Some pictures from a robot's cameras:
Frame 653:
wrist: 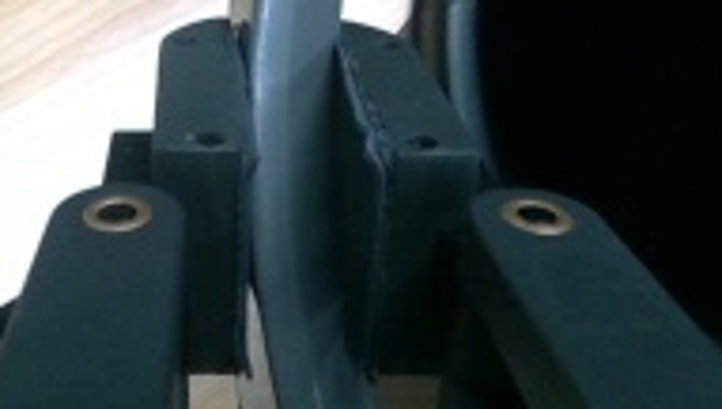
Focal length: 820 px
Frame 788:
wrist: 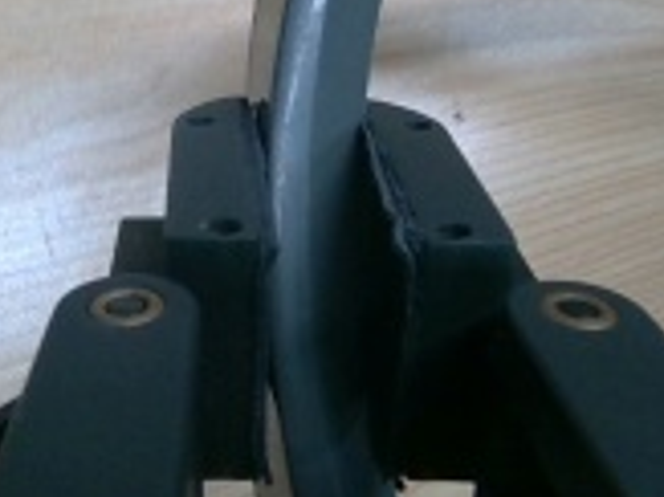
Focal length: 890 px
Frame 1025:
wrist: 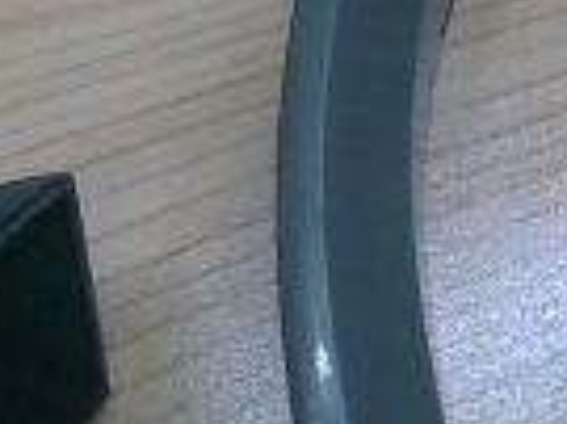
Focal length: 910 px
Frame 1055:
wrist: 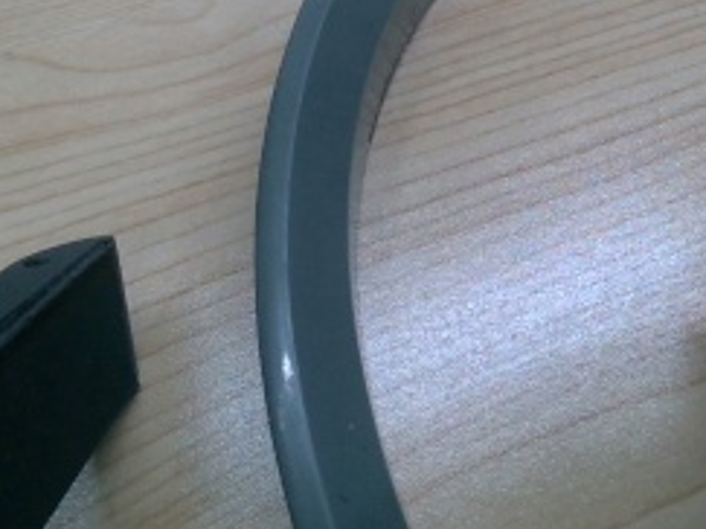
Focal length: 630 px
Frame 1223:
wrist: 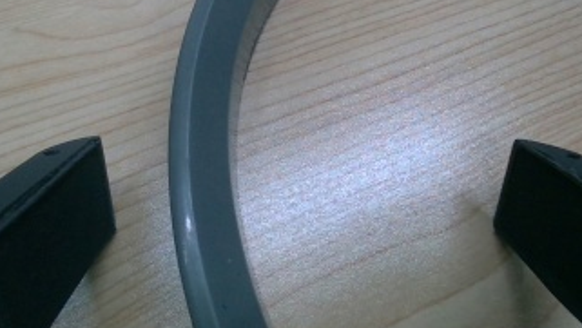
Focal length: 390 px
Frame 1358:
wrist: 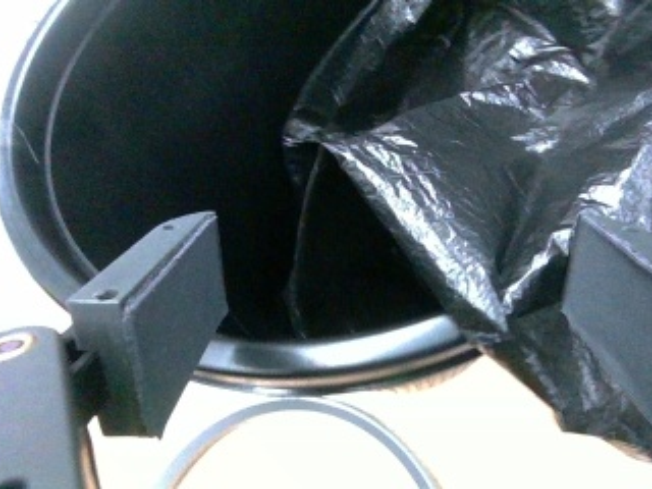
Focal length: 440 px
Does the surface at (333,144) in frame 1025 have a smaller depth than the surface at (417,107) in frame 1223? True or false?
True.
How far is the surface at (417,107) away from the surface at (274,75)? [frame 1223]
Roughly 4.1cm.
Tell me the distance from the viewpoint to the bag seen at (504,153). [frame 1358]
Roughly 14.6cm.
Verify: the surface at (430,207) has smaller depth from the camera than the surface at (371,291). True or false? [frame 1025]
False.
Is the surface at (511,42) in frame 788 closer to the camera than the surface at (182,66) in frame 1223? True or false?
False.
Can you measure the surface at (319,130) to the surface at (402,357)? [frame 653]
Roughly 2.7cm.
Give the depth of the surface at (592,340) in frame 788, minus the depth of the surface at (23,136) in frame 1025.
-4.1cm.
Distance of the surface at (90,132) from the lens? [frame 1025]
Roughly 11.5cm.
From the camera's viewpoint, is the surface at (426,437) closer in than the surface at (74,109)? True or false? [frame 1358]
False.
